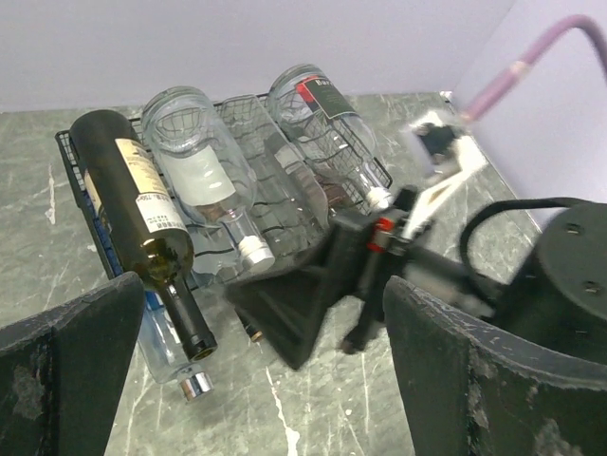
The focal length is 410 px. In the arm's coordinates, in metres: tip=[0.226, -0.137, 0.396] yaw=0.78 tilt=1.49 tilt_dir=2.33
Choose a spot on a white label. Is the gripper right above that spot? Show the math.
White label: at (195, 157)
Going straight down, the gripper lands at: (188, 435)
Gap right in the picture ≈ -0.039 m
Gap up in the picture ≈ 0.290 m
Picture right, in the arm's axes = (cos(yaw), sin(yaw)) = (cos(0.78), sin(0.78)) = (0.711, 0.703)
Picture up, in the arm's axes = (-sin(yaw), cos(yaw)) = (-0.703, 0.711)
Move = gap right × picture right + gap up × picture up = -0.039 × (0.711, 0.703) + 0.290 × (-0.703, 0.711) = (-0.232, 0.179) m
Target = tip + move = (0.226, -0.137) + (-0.232, 0.179) = (-0.006, 0.042) m
Length of the move = √((-0.232)² + 0.179²) = 0.293 m
Lined up (within 0.02 m)? 0.293 ≥ 0.02, so no
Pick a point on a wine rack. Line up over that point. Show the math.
Wine rack: at (69, 158)
Going straight down, the gripper lands at: (188, 435)
Gap right in the picture ≈ -0.175 m
Gap up in the picture ≈ 0.254 m
Picture right, in the arm's axes = (cos(yaw), sin(yaw)) = (cos(0.78), sin(0.78)) = (0.711, 0.703)
Picture up, in the arm's axes = (-sin(yaw), cos(yaw)) = (-0.703, 0.711)
Move = gap right × picture right + gap up × picture up = -0.175 × (0.711, 0.703) + 0.254 × (-0.703, 0.711) = (-0.303, 0.058) m
Target = tip + move = (0.226, -0.137) + (-0.303, 0.058) = (-0.077, -0.079) m
Length of the move = √((-0.303)² + 0.058²) = 0.309 m
Lined up already (within 0.02 m)? 0.309 ≥ 0.02, so no
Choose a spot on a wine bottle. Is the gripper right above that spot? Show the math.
Wine bottle: at (137, 201)
Going straight down, the gripper lands at: (188, 435)
Gap right in the picture ≈ -0.084 m
Gap up in the picture ≈ 0.175 m
Picture right, in the arm's axes = (cos(yaw), sin(yaw)) = (cos(0.78), sin(0.78)) = (0.711, 0.703)
Picture up, in the arm's axes = (-sin(yaw), cos(yaw)) = (-0.703, 0.711)
Move = gap right × picture right + gap up × picture up = -0.084 × (0.711, 0.703) + 0.175 × (-0.703, 0.711) = (-0.183, 0.065) m
Target = tip + move = (0.226, -0.137) + (-0.183, 0.065) = (0.043, -0.072) m
Length of the move = √((-0.183)² + 0.065²) = 0.194 m
Lined up (within 0.02 m)? 0.194 ≥ 0.02, so no
